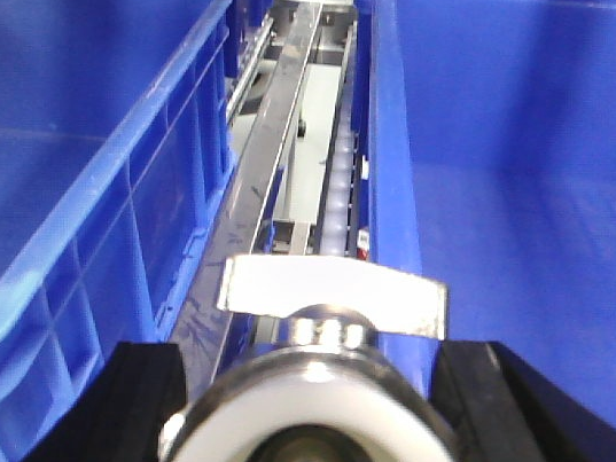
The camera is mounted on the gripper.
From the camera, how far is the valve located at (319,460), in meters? 0.098 m
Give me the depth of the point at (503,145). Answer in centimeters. 52.5 cm
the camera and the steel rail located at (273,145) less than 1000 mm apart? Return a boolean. true
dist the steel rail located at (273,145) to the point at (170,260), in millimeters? 197 mm
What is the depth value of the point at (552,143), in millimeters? 518 mm
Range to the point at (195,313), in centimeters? 36.9 cm
